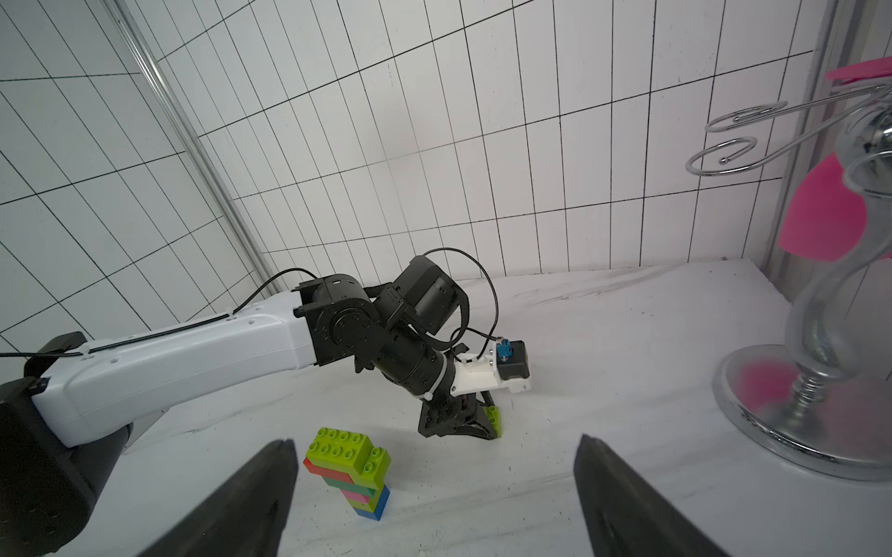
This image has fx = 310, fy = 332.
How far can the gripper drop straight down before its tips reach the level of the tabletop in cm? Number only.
30.1

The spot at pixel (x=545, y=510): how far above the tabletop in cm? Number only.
0.0

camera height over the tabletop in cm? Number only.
38.9

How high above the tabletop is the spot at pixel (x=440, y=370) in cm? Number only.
12.8

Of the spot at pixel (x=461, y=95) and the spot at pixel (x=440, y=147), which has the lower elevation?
spot at pixel (x=440, y=147)

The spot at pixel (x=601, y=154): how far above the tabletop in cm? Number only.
21.9

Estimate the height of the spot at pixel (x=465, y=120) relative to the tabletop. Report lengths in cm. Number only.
32.4

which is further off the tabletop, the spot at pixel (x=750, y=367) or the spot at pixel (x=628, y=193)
spot at pixel (x=628, y=193)

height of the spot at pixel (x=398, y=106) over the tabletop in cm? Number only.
37.6

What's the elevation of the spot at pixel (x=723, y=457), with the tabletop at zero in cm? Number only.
0.0

